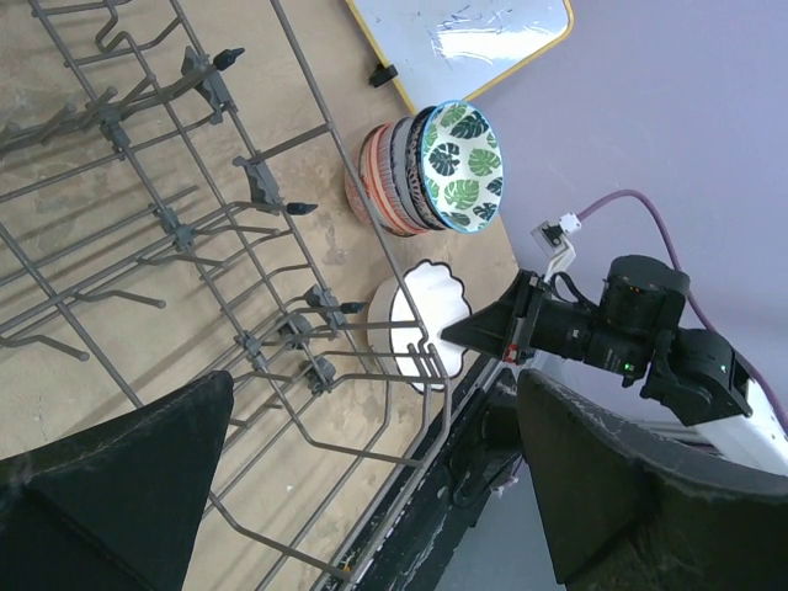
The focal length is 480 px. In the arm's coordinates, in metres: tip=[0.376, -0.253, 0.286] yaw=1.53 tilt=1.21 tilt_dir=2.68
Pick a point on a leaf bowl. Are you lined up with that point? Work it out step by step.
Leaf bowl: pixel (461, 150)
Going straight down, the gripper lands at: (95, 384)
Error right in the picture ≈ 0.278 m
Error up in the picture ≈ 0.243 m
Picture right, in the arm's axes = (cos(yaw), sin(yaw)) = (cos(1.53), sin(1.53)) = (0.041, 0.999)
Picture up, in the arm's axes = (-sin(yaw), cos(yaw)) = (-0.999, 0.041)
Move = error right × picture right + error up × picture up = 0.278 × (0.041, 0.999) + 0.243 × (-0.999, 0.041) = (-0.231, 0.288) m
New position = tip + move = (0.376, -0.253) + (-0.231, 0.288) = (0.145, 0.035) m
Distance to move = √((-0.231)² + 0.288²) = 0.369 m
Lined up (within 0.02 m)? 0.369 ≥ 0.02, so no
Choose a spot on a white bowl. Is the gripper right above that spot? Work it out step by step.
White bowl: pixel (436, 289)
Going straight down, the gripper lands at: (95, 384)
Error right in the picture ≈ 0.318 m
Error up in the picture ≈ 0.110 m
Picture right, in the arm's axes = (cos(yaw), sin(yaw)) = (cos(1.53), sin(1.53)) = (0.041, 0.999)
Picture up, in the arm's axes = (-sin(yaw), cos(yaw)) = (-0.999, 0.041)
Move = error right × picture right + error up × picture up = 0.318 × (0.041, 0.999) + 0.110 × (-0.999, 0.041) = (-0.097, 0.322) m
New position = tip + move = (0.376, -0.253) + (-0.097, 0.322) = (0.279, 0.069) m
Distance to move = √((-0.097)² + 0.322²) = 0.336 m
Lined up (within 0.02 m)? 0.336 ≥ 0.02, so no
